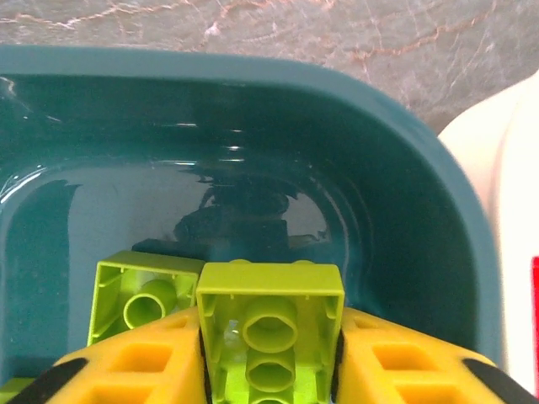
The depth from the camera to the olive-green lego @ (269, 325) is 78 millimeters.
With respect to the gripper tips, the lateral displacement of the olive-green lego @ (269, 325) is 1 millimeter left.
